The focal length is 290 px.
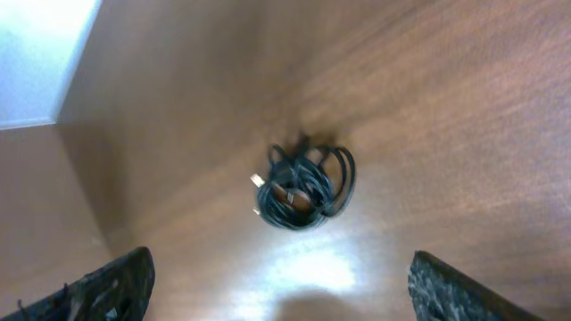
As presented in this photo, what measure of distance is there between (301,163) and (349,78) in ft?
0.388

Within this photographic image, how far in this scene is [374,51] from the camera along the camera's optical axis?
29.4 cm

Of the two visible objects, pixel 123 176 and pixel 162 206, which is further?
pixel 123 176

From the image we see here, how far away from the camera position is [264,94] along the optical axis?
1.280ft

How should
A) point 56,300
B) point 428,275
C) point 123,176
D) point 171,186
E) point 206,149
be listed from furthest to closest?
1. point 123,176
2. point 171,186
3. point 206,149
4. point 428,275
5. point 56,300

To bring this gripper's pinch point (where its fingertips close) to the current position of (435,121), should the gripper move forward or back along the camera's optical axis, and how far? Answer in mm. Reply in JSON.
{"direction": "forward", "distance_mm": 182}

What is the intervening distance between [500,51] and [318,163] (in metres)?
0.208

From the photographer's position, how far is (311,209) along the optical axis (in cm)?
38.4

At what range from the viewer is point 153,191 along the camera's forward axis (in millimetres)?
639

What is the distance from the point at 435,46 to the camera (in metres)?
0.262

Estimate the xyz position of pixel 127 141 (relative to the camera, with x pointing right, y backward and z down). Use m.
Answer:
(-0.353, -0.654, -0.042)

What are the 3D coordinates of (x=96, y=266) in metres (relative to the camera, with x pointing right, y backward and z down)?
(-0.549, -0.846, 0.313)

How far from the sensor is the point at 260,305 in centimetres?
51.6

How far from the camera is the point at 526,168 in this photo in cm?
24.5

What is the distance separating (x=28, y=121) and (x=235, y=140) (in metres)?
0.829

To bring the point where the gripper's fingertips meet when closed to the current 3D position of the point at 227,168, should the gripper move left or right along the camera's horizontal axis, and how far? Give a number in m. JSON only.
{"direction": "left", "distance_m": 0.089}

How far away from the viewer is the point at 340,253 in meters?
0.383

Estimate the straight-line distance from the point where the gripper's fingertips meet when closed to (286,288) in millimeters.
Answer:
405

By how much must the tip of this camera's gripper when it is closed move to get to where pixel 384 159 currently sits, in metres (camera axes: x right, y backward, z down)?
(0.111, -0.222, -0.036)

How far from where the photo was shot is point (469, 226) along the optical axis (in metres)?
0.283

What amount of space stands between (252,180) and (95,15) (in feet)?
1.655

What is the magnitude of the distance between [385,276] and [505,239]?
13.6 cm

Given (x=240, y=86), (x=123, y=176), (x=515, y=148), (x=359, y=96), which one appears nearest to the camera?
(x=515, y=148)

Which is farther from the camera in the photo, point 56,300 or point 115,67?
point 115,67

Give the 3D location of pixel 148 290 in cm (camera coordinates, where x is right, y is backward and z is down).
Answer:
(-4.4, -9.4, 4.3)

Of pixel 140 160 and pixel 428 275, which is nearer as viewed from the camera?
pixel 428 275

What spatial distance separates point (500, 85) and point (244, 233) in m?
0.395
